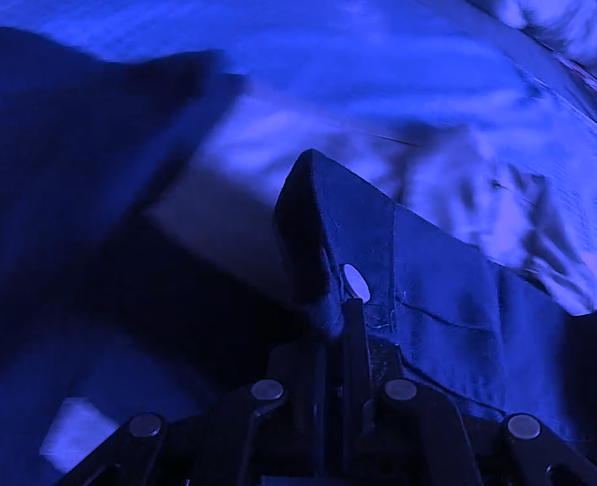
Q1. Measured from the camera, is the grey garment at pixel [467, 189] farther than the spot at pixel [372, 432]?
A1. Yes

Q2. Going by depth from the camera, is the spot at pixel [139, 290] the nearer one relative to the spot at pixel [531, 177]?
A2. Yes

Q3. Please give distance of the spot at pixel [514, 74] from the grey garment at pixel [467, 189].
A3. 42.5 cm

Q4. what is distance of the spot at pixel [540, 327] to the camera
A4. 21.3 cm

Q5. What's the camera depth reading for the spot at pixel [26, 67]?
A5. 17.6 cm

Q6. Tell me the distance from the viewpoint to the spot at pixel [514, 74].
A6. 53.5 cm

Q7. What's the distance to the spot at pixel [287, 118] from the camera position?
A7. 24.0 cm

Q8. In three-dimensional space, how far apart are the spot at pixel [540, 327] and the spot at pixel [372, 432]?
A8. 20.1 cm

